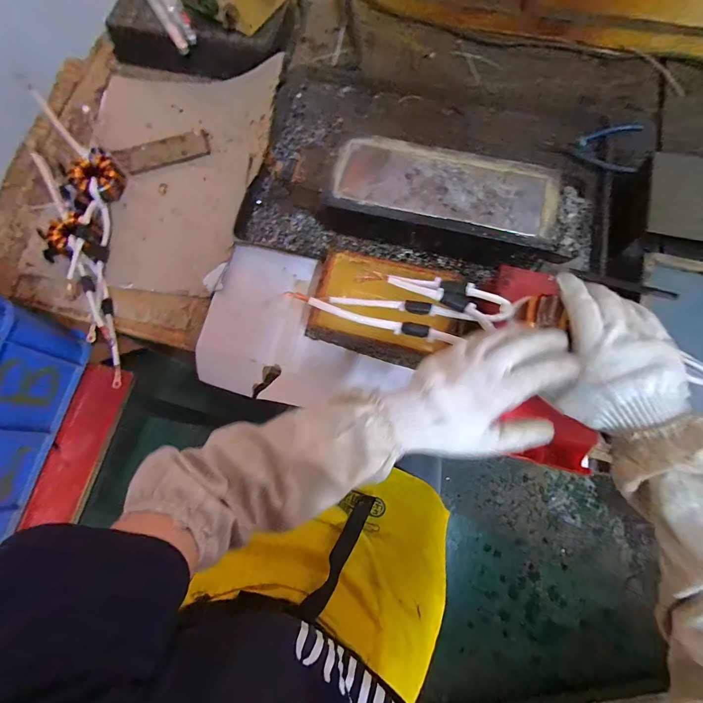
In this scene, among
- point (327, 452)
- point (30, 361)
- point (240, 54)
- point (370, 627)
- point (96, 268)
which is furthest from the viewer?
point (240, 54)

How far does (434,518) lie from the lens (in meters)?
0.591

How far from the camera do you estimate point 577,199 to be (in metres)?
0.526

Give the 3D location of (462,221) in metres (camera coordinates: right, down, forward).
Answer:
(0.160, -0.189, 0.519)

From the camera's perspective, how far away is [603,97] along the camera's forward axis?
0.705 metres

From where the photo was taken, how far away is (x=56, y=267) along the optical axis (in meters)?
0.616

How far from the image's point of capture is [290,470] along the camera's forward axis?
0.957 ft

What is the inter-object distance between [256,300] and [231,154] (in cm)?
32.6

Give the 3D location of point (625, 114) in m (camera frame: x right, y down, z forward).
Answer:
(0.529, -0.458, 0.693)

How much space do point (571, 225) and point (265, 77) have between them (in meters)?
0.607

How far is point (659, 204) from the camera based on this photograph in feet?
1.916

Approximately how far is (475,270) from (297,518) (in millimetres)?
458

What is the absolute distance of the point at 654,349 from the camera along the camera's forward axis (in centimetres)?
30.2

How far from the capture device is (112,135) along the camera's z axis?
70.6 cm

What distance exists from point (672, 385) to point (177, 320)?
640mm

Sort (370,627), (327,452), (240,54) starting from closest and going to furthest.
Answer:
(327,452), (370,627), (240,54)

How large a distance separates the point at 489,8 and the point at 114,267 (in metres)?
0.898

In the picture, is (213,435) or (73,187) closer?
(213,435)

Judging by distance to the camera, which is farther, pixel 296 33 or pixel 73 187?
pixel 296 33

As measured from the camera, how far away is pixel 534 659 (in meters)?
1.065

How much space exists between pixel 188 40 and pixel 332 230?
48.4 cm

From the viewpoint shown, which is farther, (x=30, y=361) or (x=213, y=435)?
(x=30, y=361)

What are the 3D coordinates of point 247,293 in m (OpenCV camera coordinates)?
(-0.170, -0.095, 0.586)
